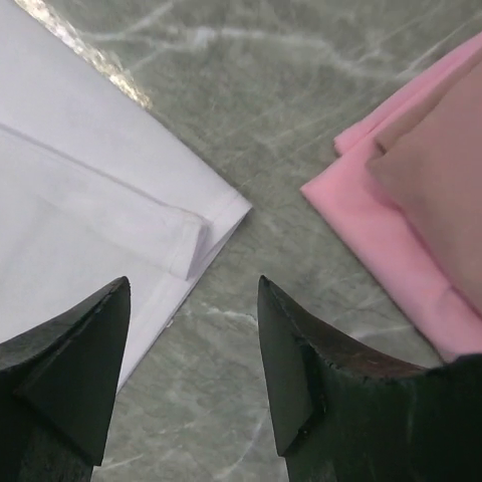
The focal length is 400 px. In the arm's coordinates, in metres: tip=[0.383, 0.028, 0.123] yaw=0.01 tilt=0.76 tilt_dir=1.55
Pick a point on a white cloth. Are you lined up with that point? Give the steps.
White cloth: at (31, 188)
Spot straight below the gripper: (194, 248)
Gap right in the image ≈ -0.106 m
Gap up in the image ≈ 0.040 m
Image right, in the arm's axes = (cos(yaw), sin(yaw)) = (cos(0.01), sin(0.01)) = (1.000, 0.010)
Image up, in the arm's axes = (-sin(yaw), cos(yaw)) = (-0.010, 1.000)
Move = gap right * image right + gap up * image up = -0.106 * (1.000, 0.010) + 0.040 * (-0.010, 1.000) = (-0.106, 0.039) m
Goal = tip + move = (0.383, 0.028) + (-0.106, 0.039) = (0.277, 0.067) m
Length of the move = sqrt((-0.106)^2 + 0.039^2) = 0.113 m
Lined up (within 0.02 m)? 0.113 >= 0.02, so no
